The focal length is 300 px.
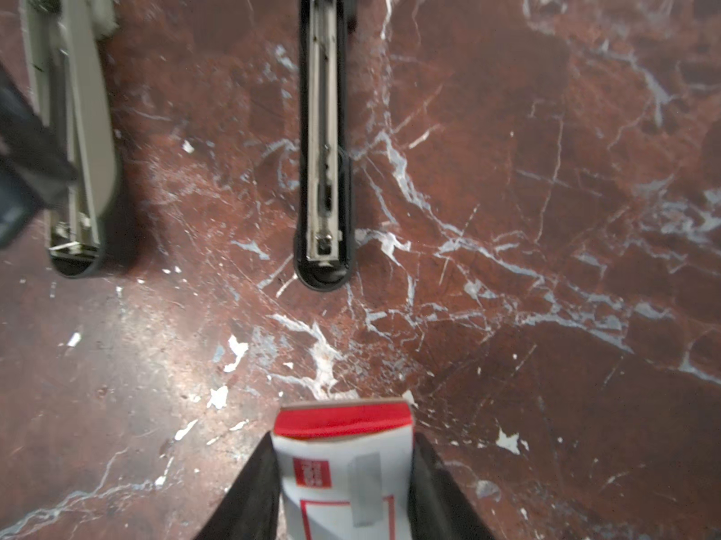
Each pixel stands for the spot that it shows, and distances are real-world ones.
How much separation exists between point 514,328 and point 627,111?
125 millimetres

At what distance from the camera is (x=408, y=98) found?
17.0 centimetres

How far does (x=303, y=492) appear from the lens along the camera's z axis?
83 mm

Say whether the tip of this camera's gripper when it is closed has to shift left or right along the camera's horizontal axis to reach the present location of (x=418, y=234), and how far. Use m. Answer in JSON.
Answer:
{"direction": "right", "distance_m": 0.037}

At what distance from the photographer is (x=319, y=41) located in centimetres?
14.6

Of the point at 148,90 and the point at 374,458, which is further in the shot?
the point at 148,90

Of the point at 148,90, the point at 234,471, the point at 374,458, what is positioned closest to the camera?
the point at 374,458

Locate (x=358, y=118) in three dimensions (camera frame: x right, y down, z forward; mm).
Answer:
(-2, -78, 168)

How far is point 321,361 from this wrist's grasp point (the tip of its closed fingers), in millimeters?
60

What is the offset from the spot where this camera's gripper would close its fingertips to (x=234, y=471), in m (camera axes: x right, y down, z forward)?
(-0.055, 0.042, 0.051)

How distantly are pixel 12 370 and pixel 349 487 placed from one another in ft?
0.631

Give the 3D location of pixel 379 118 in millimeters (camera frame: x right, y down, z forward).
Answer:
(10, -78, 169)

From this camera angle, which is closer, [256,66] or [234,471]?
[234,471]

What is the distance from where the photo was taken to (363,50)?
0.173 m

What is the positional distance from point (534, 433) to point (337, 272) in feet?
0.388

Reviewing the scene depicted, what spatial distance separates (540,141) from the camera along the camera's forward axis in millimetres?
169

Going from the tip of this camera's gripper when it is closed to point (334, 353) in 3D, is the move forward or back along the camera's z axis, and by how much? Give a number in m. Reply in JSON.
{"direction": "forward", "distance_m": 0.059}

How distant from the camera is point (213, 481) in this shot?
5.67 inches

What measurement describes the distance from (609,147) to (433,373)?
14.4 centimetres

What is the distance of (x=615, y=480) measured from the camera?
0.489 feet

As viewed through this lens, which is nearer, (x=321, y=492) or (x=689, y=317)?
(x=321, y=492)

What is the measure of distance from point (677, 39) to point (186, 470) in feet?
1.089

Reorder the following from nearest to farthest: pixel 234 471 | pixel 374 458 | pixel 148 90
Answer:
1. pixel 374 458
2. pixel 234 471
3. pixel 148 90

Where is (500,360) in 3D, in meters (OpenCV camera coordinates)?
(0.068, 0.042, 0.154)

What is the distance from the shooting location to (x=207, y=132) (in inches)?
6.53

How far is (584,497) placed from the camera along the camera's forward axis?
14.8 cm

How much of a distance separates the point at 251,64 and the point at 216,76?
2.1cm
